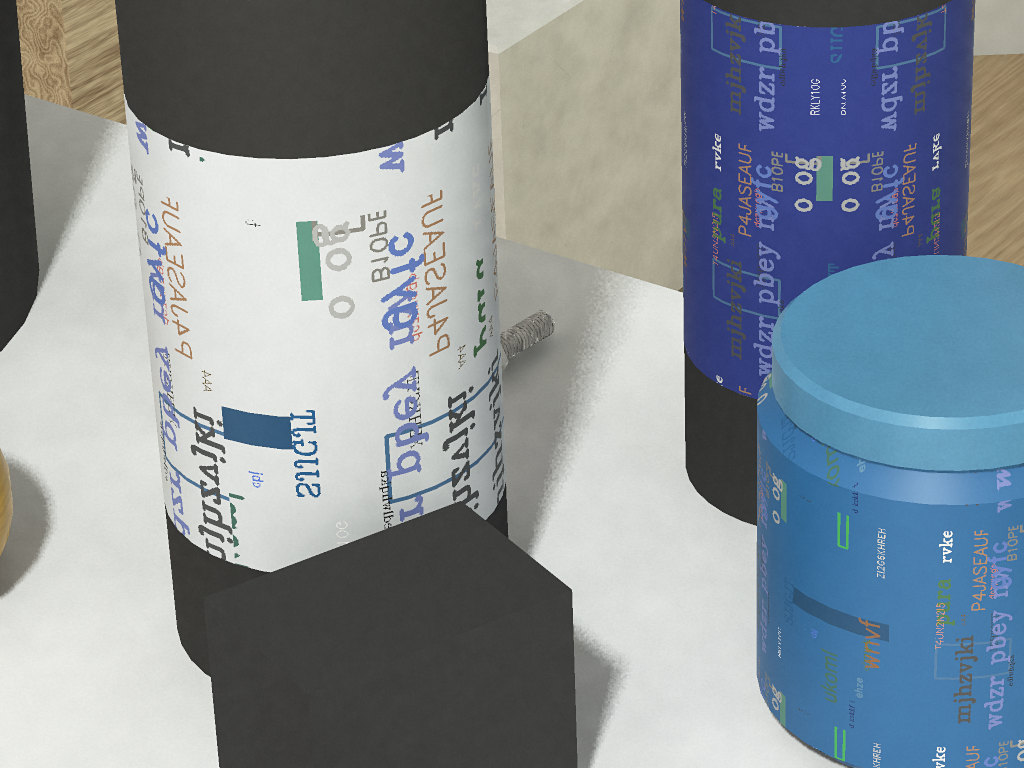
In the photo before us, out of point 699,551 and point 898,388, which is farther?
point 699,551

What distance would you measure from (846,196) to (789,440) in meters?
0.095

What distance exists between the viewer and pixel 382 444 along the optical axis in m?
0.860

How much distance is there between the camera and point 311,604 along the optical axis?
0.824m

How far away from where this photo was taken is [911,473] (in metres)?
0.816

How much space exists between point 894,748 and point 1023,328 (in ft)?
0.345

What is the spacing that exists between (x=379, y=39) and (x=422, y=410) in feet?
0.330

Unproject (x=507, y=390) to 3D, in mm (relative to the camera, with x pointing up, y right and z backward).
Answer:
(-2, -1, -1030)

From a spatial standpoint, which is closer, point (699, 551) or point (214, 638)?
point (214, 638)

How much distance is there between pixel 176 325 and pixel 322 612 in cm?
8.5

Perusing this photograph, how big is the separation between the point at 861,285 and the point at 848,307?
0.45 inches

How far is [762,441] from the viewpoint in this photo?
33.32 inches

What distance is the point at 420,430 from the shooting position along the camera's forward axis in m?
0.863

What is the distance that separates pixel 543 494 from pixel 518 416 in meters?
0.043

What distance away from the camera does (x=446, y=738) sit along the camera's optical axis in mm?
823

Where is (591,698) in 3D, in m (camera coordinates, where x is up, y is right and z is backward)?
(-0.079, 0.020, -0.896)

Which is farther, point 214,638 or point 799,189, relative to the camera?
point 799,189

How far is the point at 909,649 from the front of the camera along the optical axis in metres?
0.835

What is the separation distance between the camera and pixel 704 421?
0.962 meters

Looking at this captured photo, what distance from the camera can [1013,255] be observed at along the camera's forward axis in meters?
3.037

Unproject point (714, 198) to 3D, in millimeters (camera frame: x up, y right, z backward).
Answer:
(48, 53, -923)
